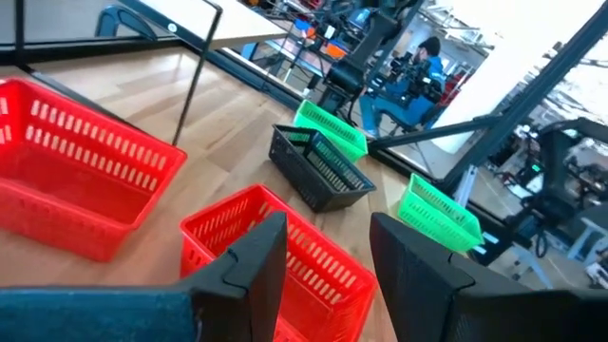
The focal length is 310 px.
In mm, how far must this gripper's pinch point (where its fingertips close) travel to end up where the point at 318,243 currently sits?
201

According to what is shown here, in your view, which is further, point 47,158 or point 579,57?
point 579,57

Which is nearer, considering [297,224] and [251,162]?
[297,224]

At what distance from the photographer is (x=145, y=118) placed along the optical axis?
0.409 meters

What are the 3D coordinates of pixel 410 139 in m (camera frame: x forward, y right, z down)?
(0.749, 0.255, -0.085)

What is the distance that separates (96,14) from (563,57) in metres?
0.908

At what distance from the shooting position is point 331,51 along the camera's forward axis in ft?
6.217

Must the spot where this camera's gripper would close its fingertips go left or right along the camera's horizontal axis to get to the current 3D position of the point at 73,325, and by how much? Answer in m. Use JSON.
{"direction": "left", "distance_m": 0.037}

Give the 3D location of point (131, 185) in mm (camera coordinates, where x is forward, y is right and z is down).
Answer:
(300, -171, 12)

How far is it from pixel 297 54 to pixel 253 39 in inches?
60.17

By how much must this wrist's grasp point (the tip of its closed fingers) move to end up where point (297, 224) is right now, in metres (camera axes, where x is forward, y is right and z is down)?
(0.200, -0.018, 0.032)

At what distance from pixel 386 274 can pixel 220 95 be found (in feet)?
1.906

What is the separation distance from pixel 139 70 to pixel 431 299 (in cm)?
57.3

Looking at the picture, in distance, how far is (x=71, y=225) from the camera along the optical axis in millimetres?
202

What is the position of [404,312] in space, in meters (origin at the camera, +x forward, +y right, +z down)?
(0.080, 0.026, 0.036)

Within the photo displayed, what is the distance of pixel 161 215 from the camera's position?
0.965 feet

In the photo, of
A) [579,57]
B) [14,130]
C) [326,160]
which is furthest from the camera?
[579,57]

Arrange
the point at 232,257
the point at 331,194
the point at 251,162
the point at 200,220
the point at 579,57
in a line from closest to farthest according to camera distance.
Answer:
1. the point at 232,257
2. the point at 200,220
3. the point at 331,194
4. the point at 251,162
5. the point at 579,57

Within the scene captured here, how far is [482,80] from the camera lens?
9.973 feet

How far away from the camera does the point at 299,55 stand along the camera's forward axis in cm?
187.3

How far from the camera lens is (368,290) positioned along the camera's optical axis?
0.918 ft

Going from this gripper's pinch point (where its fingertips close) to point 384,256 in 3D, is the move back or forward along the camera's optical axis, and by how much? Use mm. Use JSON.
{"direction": "back", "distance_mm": 18}

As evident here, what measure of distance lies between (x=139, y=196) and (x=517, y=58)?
3593 mm

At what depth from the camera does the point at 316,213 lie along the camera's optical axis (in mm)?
445

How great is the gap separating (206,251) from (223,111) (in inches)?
15.13

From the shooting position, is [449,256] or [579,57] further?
[579,57]

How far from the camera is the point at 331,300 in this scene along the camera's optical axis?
306 millimetres
